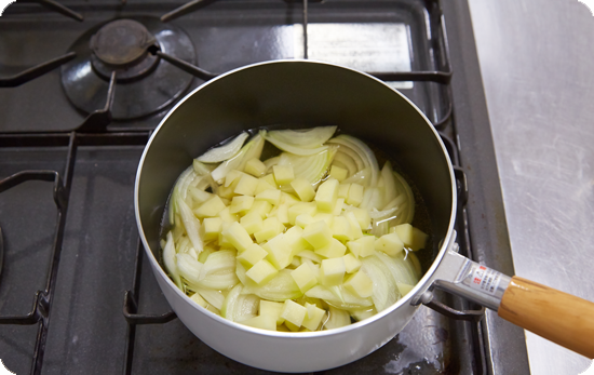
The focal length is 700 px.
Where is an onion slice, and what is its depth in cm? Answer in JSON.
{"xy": [224, 150], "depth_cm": 53.5}
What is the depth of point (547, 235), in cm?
51.1
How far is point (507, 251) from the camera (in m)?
0.496
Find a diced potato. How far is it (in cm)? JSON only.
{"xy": [261, 322], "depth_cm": 43.7}
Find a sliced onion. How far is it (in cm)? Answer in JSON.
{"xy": [304, 136], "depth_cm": 54.2}
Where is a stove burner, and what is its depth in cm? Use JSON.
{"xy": [127, 66], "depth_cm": 54.1}
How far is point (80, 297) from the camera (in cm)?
47.8
